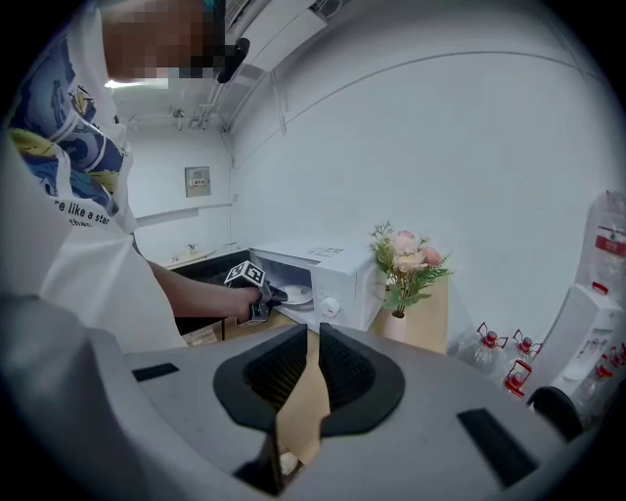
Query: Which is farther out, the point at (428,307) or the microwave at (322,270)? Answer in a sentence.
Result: From the camera's viewpoint, the farther of the point at (428,307) and the microwave at (322,270) is the point at (428,307).
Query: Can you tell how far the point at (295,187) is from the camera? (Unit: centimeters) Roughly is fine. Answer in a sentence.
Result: The range from the camera to the point at (295,187) is 143 cm.
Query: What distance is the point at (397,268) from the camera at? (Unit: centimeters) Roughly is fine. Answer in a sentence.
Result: Measured from the camera, the point at (397,268) is 28 cm away.
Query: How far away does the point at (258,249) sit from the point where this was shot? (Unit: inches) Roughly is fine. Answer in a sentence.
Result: The point at (258,249) is at a depth of 20 in.
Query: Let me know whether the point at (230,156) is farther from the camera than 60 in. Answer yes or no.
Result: Yes.
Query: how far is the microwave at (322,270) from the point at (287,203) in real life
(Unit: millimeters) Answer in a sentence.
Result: A string stretched from the point at (287,203) to the microwave at (322,270) would measure 1432 mm.
